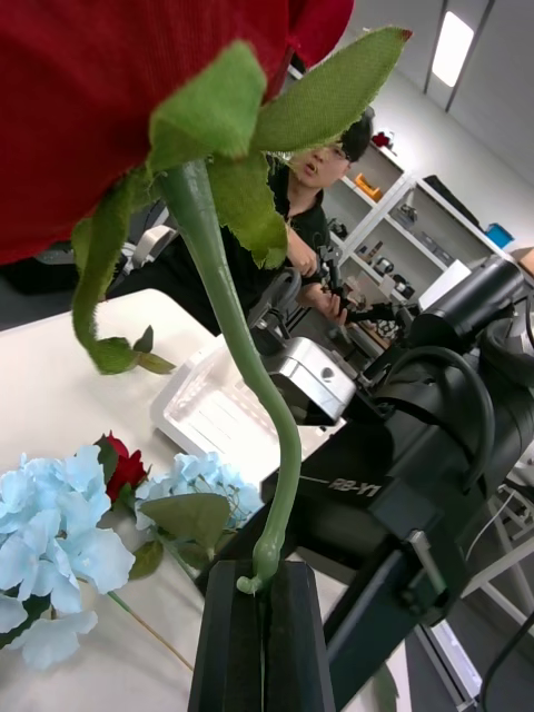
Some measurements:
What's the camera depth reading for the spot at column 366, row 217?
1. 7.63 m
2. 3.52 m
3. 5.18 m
3
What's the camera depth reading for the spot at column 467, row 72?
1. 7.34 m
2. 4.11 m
2
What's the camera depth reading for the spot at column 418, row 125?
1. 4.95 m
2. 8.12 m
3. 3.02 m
1
